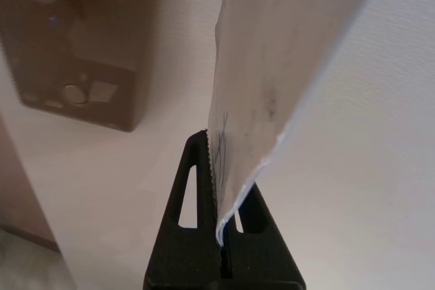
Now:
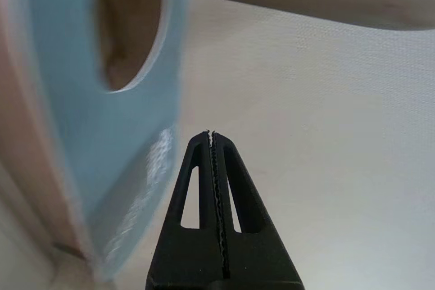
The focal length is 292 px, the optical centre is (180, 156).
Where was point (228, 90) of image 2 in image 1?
[221, 53]
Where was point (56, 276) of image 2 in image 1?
[3, 262]
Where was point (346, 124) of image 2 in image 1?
[353, 104]
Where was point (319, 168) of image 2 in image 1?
[312, 153]
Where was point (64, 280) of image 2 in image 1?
[12, 265]
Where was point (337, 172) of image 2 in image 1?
[331, 158]
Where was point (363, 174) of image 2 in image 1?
[357, 161]
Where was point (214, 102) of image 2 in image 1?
[201, 68]
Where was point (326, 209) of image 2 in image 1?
[309, 197]
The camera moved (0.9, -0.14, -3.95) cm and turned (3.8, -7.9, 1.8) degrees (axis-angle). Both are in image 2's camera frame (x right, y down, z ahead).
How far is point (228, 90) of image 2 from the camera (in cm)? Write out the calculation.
In image 1: (221, 53)
Lens distortion: small
Corrected for the turn = (221, 53) rotated by (-3.8, 7.9, -1.8) degrees = (259, 70)
Disparity in x = 259 - 228 = 31 px
Pixels from centre = 259 - 180 = 79 px
Depth = (focal length * move right - pixels from centre * move ahead) / disparity = (292 * 0.9 - 79 * (-3.95)) / 31 = (262.8 - (-312.05)) / 31 = 574.85 / 31 = 18.5 cm
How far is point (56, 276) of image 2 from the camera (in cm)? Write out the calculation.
In image 1: (3, 262)
Lens distortion: small
Corrected for the turn = (3, 262) rotated by (-3.8, 7.9, -1.8) degrees = (54, 281)
Disparity in y = 281 - 276 = 5 px, too small to triangulate
Estimated depth ~ 98.1 cm
